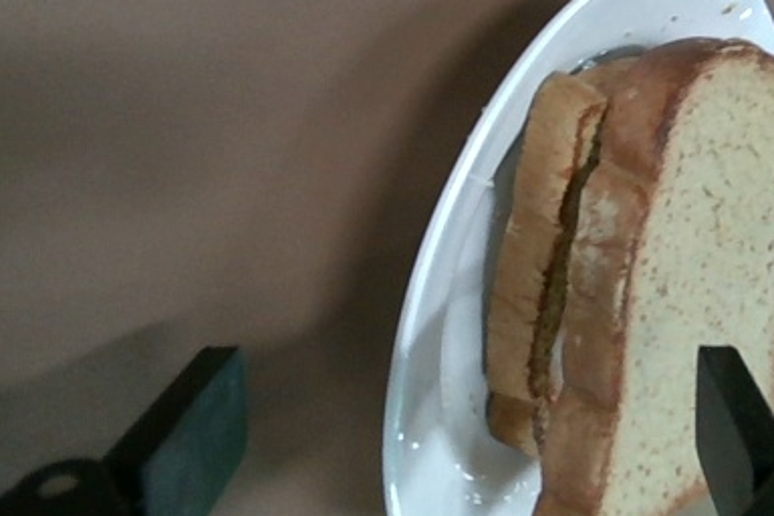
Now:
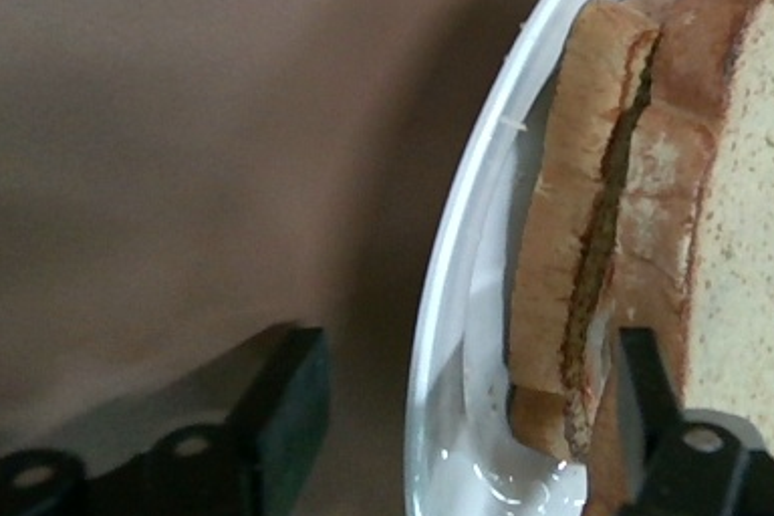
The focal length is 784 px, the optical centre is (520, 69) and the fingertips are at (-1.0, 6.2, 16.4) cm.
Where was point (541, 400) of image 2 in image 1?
[513, 405]
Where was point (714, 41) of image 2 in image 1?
[651, 115]
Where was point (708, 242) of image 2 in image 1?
[643, 283]
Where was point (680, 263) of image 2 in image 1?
[615, 301]
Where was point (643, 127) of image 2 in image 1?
[591, 186]
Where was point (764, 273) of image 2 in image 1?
[703, 304]
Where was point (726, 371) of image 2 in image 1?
[663, 388]
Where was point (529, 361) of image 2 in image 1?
[502, 373]
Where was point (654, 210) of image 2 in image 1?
[597, 256]
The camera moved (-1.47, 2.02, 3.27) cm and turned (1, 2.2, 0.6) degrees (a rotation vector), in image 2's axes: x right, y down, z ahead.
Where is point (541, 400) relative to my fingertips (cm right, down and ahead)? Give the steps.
Match in image 1: (513, 405)
Lens distortion: small
Corrected for the turn = (513, 405) rotated by (-1, -2.2, -0.6) degrees = (486, 422)
Shift in x = 486 - 541 = -55 px
Pixels from centre = 486 - 520 = -34 px
Depth = (focal length · move right - pixels from centre · move ahead) / shift = (784 · (-1.47) - (-34) · 3.27) / (-55) = (-1152.48 - (-111.18)) / (-55) = -1041.3 / (-55) = 18.9 cm
Right of the camera = (x - centre x) · depth / focal length = (541 - 520) · 18.9 / 784 = 0.5 cm
Down from the camera = (y - centre y) · depth / focal length = (400 - 69) · 18.9 / 784 = 8.0 cm
Offset = (right, down, depth) - fingertips = (0.5, 8.0, 18.9) - (-1.0, 6.2, 16.4) = (1.5, 1.8, 2.5) cm
Between the fingers? no
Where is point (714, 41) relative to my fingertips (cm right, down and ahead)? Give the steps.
Match in image 1: (651, 115)
Lens distortion: small
Corrected for the turn = (651, 115) rotated by (-1, -2.2, -0.6) degrees = (621, 127)
Shift in x = 621 - 714 = -93 px
Pixels from centre = 621 - 520 = 101 px
Depth = (focal length · move right - pixels from centre · move ahead) / shift = (784 · (-1.47) - 101 · 3.27) / (-93) = (-1152.48 - 330.27) / (-93) = -1482.75 / (-93) = 15.9 cm
Right of the camera = (x - centre x) · depth / focal length = (714 - 520) · 15.9 / 784 = 3.9 cm
Down from the camera = (y - centre y) · depth / focal length = (41 - 69) · 15.9 / 784 = -0.6 cm
Offset = (right, down, depth) - fingertips = (3.9, -0.6, 15.9) - (-1.0, 6.2, 16.4) = (4.9, -6.8, -0.5) cm
Between the fingers? no
